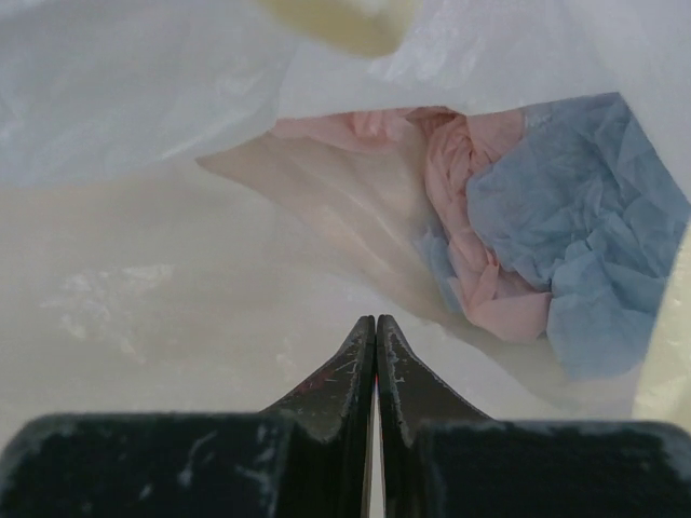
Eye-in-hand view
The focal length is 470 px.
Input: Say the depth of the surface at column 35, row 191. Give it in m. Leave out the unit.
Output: 0.256
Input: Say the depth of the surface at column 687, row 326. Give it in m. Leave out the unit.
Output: 0.110
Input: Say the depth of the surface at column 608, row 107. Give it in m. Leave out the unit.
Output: 0.318
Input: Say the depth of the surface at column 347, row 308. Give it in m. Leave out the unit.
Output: 0.307
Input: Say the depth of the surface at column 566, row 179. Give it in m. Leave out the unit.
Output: 0.345
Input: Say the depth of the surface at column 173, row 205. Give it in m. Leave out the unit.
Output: 0.280
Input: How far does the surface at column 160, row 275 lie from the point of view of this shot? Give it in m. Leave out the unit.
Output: 0.270
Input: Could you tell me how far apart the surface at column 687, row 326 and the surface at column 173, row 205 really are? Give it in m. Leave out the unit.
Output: 0.256
